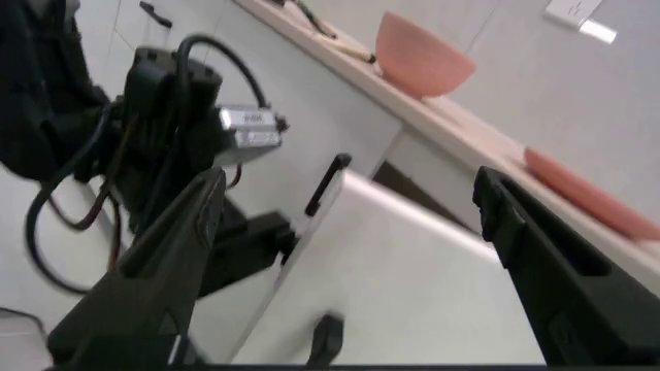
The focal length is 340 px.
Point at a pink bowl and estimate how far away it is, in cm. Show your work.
Location: (425, 66)
Edges: (377, 38), (457, 86)
Size in the image = √((457 - 377)² + (86 - 38)²) = 93 px
Actual size ≈ 12.1 cm
Depth = focal length · actual size / size in the image = 340 · 12.1 / 93 = 44.2 cm
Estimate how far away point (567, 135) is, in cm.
76.7
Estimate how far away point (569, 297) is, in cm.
7.5
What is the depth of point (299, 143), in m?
0.478
